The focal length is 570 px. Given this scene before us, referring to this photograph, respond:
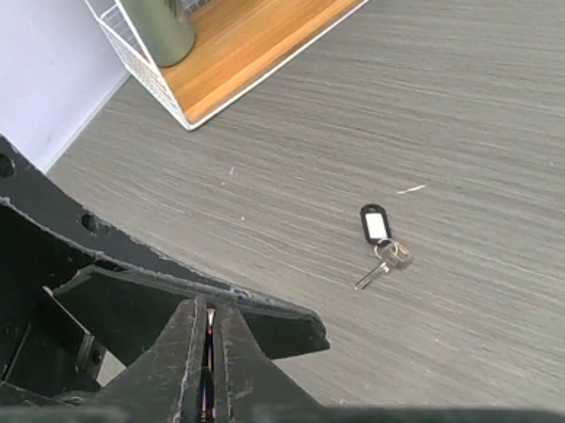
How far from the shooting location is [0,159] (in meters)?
0.161

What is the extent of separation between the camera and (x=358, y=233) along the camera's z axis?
1.675ft

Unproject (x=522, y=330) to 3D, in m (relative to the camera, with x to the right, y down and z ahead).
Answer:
(0.170, 0.086, 0.422)

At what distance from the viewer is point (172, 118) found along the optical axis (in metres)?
0.683

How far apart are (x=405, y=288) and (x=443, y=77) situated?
240 mm

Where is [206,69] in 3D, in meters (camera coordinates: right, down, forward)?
(-0.094, -0.172, 0.697)

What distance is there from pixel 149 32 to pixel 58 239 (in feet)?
1.888

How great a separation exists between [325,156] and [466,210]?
147mm

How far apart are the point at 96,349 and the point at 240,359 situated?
0.118m

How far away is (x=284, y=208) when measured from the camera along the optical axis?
1.806 ft

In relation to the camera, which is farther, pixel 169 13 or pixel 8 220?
pixel 169 13

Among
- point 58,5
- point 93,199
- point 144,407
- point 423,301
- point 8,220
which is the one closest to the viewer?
point 144,407

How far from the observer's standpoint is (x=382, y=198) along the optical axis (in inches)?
20.74

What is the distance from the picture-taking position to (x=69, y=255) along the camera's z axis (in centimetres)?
16.4

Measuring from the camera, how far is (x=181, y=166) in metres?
0.628

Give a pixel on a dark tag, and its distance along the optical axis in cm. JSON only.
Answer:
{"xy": [380, 239], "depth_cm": 49.1}

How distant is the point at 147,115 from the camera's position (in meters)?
0.701

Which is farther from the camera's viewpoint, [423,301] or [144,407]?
[423,301]
